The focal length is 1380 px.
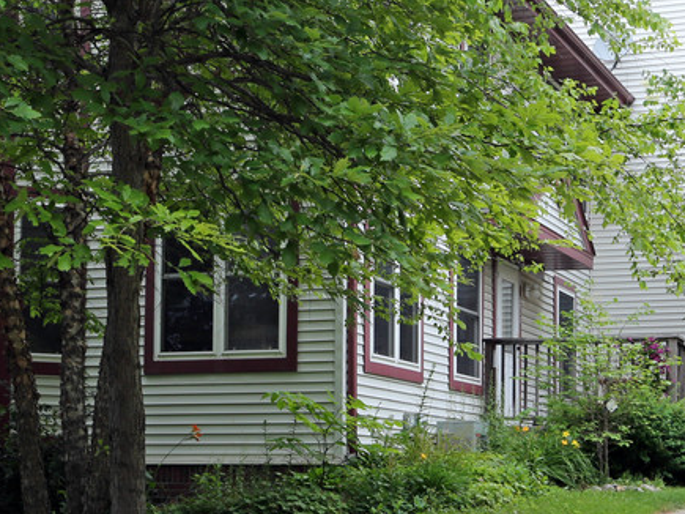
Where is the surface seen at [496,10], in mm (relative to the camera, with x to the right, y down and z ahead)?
(1025, -1637, 9076)

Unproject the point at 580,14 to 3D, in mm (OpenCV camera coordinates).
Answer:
(1728, -1755, 9899)

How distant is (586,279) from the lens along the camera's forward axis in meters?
23.8

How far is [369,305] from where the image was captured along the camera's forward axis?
1122cm

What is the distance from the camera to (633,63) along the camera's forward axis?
28.1 meters

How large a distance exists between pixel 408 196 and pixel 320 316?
28.4ft

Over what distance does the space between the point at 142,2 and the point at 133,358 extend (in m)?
2.27

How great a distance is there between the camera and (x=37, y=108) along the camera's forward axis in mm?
8098

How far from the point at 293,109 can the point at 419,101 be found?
29.5 inches

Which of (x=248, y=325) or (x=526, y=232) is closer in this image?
(x=526, y=232)

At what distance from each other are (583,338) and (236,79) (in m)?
10.7

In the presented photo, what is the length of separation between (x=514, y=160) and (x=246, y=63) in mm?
1799

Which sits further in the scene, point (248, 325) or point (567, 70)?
point (567, 70)

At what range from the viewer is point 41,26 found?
804cm

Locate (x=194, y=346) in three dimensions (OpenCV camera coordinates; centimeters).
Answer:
(-175, 105, 1664)

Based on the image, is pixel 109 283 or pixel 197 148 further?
pixel 109 283

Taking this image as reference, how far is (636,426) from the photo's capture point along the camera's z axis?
18418mm

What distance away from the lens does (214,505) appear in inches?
550

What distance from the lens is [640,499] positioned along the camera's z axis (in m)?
15.9

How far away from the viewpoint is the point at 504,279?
21.8 metres

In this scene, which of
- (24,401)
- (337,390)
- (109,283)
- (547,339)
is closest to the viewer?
(109,283)

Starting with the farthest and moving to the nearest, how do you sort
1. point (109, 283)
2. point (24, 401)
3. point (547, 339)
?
point (547, 339) > point (24, 401) > point (109, 283)

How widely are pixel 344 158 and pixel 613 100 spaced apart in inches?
132
